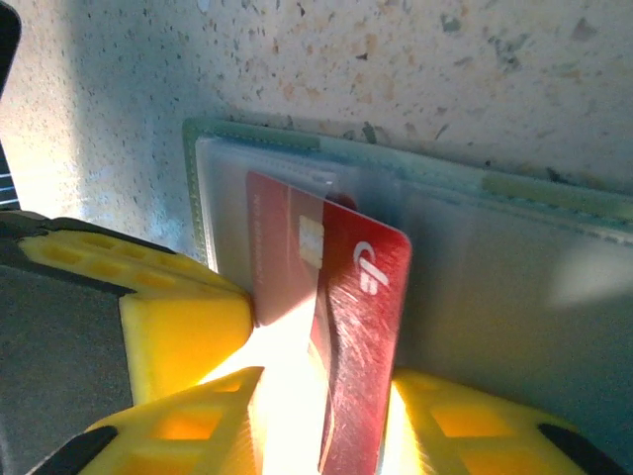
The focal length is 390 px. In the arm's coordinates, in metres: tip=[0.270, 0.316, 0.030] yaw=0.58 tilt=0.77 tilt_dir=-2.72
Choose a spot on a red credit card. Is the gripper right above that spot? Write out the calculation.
Red credit card: at (330, 267)
Spot straight below the gripper: (336, 375)
Offset right in the image: about -0.002 m
Offset up in the image: about 0.029 m
Image right, in the arm's axes = (cos(yaw), sin(yaw)) = (cos(0.58), sin(0.58)) = (0.836, 0.548)
Image up, in the arm's axes = (-sin(yaw), cos(yaw)) = (-0.548, 0.836)
Move = offset right * image right + offset up * image up = -0.002 * (0.836, 0.548) + 0.029 * (-0.548, 0.836) = (-0.018, 0.023) m
Target = tip + move = (0.270, 0.316) + (-0.018, 0.023) = (0.252, 0.339) m
Length of the move = sqrt((-0.018)^2 + 0.023^2) = 0.029 m
Lined up (within 0.02 m)? 0.029 >= 0.02, so no
